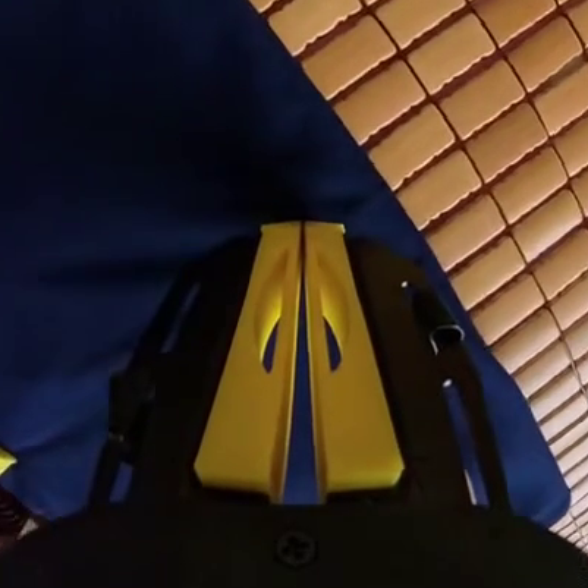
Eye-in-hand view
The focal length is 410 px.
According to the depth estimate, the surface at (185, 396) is 7.4 cm from the camera.
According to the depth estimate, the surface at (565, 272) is 18.2 cm from the camera.
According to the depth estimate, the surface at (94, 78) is 14.3 cm from the camera.
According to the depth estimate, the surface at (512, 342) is 19.7 cm from the camera.
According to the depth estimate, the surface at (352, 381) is 7.6 cm from the camera.
